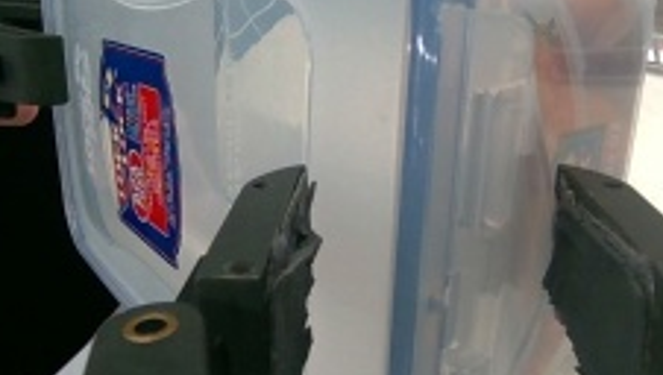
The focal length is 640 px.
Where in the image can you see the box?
(344,165)

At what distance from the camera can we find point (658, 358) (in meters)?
0.070

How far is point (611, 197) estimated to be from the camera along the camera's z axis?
0.089 metres

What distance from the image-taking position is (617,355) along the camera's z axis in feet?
0.252

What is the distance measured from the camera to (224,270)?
73 mm
